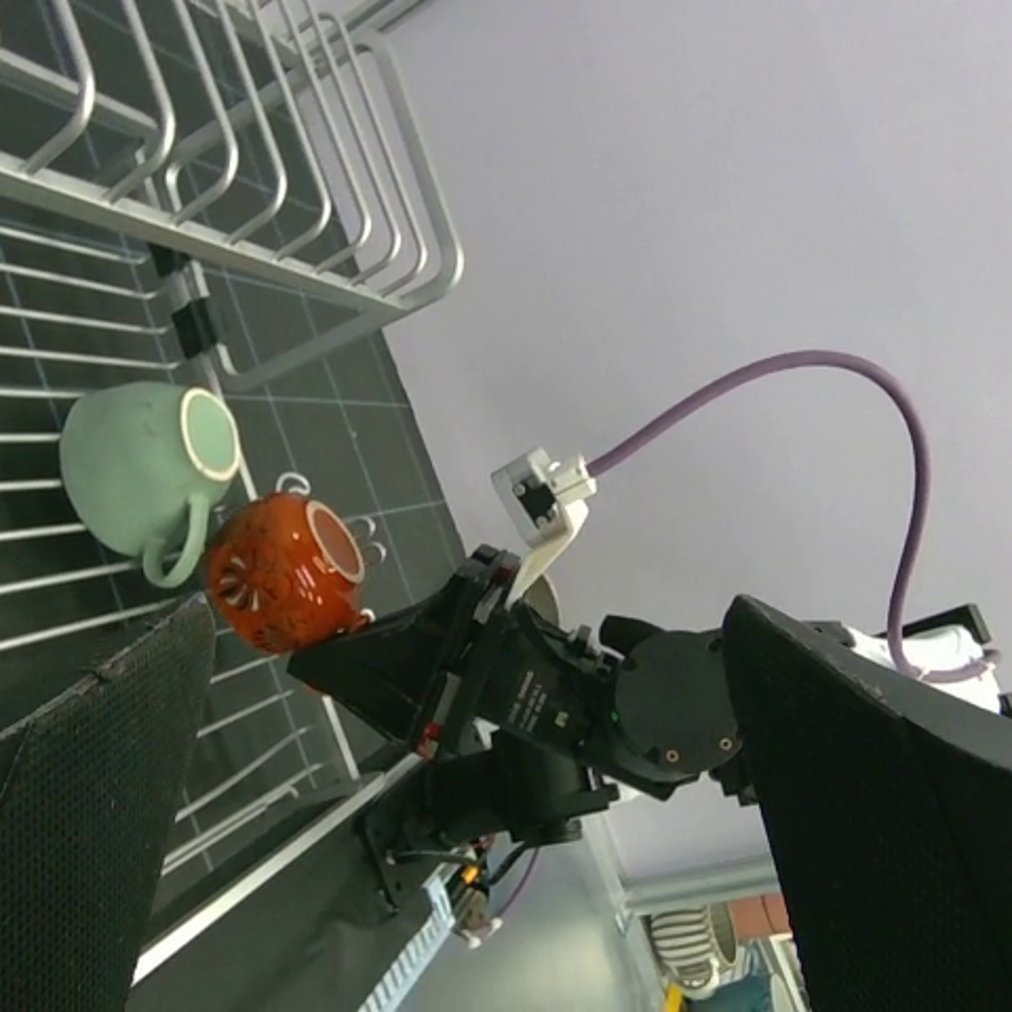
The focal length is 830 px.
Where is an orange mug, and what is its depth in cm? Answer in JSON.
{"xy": [283, 563], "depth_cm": 40.4}
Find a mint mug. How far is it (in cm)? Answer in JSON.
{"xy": [148, 448], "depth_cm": 40.2}
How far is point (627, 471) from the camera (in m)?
0.861
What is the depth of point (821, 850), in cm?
10.4
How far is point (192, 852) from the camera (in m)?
0.444
